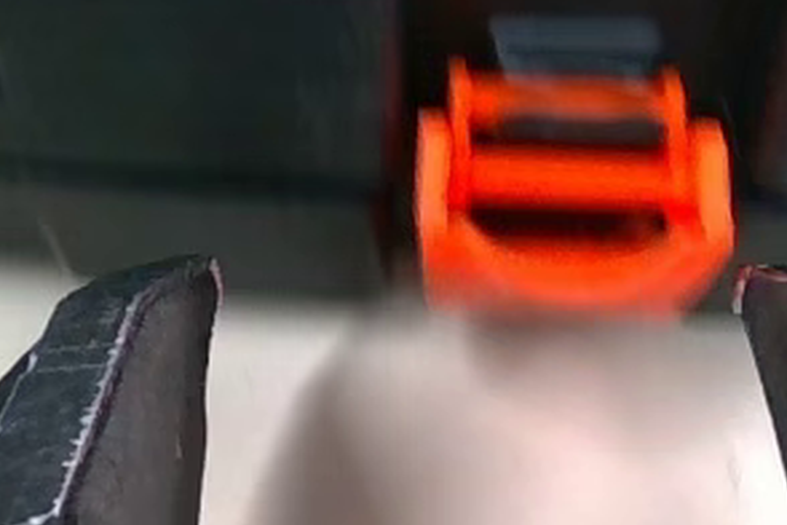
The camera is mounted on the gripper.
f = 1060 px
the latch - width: 2.8 cm
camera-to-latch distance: 9.7 cm
